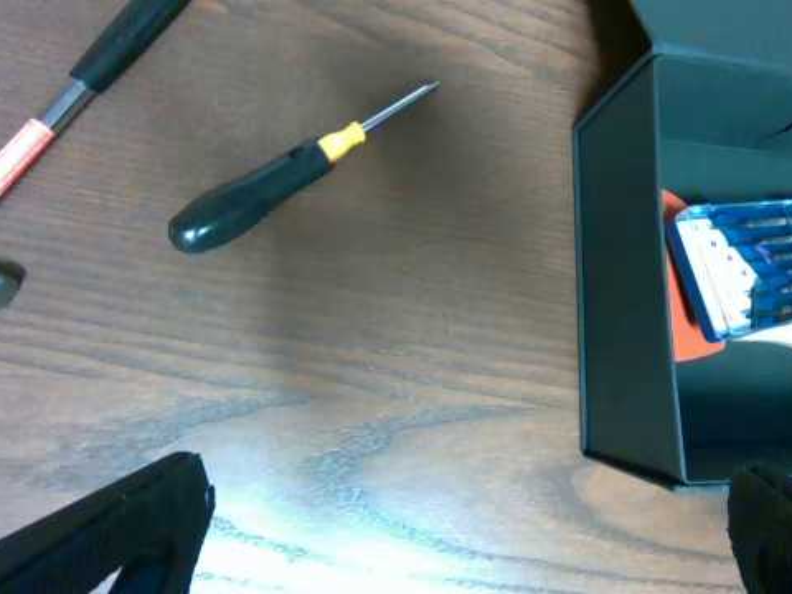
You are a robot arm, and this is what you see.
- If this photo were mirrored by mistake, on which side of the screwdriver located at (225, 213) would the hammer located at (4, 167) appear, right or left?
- right
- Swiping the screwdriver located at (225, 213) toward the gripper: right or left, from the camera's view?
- right
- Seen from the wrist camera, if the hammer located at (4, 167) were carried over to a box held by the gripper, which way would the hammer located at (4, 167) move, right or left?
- right
